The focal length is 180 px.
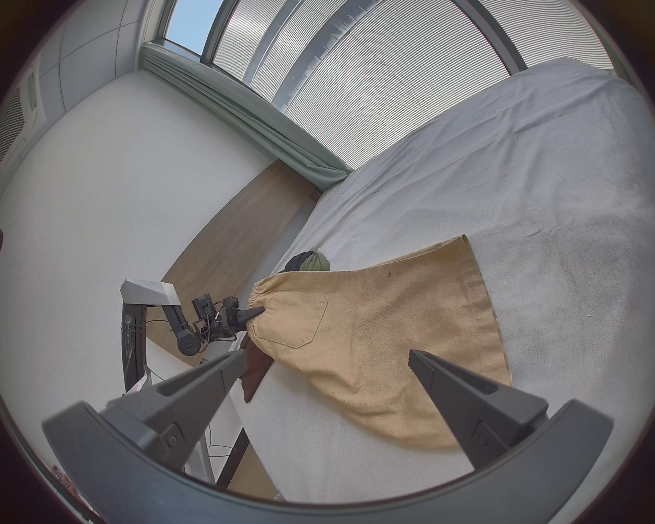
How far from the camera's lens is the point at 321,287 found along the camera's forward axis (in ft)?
1.231

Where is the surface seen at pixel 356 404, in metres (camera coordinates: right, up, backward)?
(0.038, -0.183, -0.191)

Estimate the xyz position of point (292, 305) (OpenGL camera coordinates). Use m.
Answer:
(-0.076, -0.094, -0.372)

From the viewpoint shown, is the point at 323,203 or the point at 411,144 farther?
the point at 323,203

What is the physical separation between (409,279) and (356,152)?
120.1cm

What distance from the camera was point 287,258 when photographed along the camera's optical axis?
0.940 m

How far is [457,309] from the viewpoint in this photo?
18.4 centimetres

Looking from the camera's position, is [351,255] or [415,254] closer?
[415,254]

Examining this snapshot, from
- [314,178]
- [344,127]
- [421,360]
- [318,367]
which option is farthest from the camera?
[314,178]

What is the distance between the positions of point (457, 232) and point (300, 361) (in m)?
0.334

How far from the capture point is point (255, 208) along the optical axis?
1.099m

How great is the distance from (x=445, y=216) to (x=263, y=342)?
424mm

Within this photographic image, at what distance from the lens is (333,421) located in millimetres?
209

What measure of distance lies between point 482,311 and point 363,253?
302 mm

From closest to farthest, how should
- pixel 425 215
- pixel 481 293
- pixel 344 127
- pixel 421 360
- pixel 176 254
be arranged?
1. pixel 421 360
2. pixel 481 293
3. pixel 425 215
4. pixel 176 254
5. pixel 344 127

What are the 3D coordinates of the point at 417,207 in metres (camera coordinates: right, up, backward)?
(0.208, 0.126, -0.378)

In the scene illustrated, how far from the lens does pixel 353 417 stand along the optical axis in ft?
0.623

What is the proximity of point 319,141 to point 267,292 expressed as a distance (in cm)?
120.4

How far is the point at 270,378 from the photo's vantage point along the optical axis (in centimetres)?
39.6

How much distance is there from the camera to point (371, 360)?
23.1 cm

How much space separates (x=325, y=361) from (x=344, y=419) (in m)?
0.092

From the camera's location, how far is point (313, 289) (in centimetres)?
38.2

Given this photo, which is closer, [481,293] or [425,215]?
[481,293]
